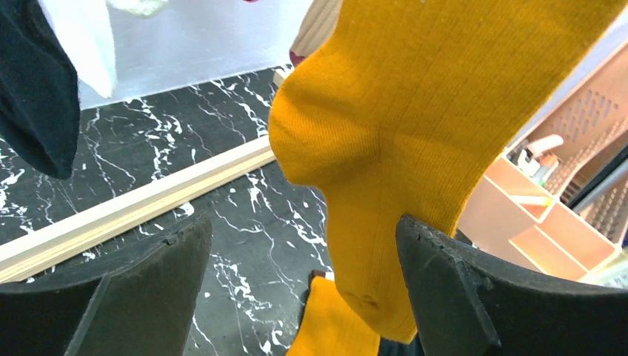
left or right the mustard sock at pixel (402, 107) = right
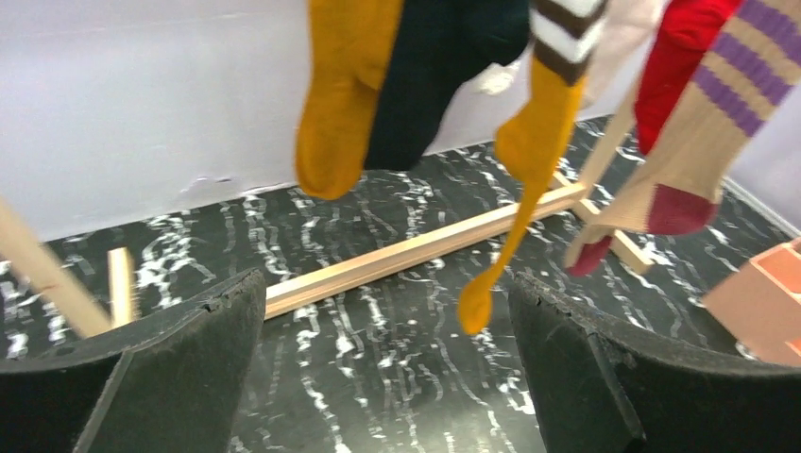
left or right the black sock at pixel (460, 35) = right
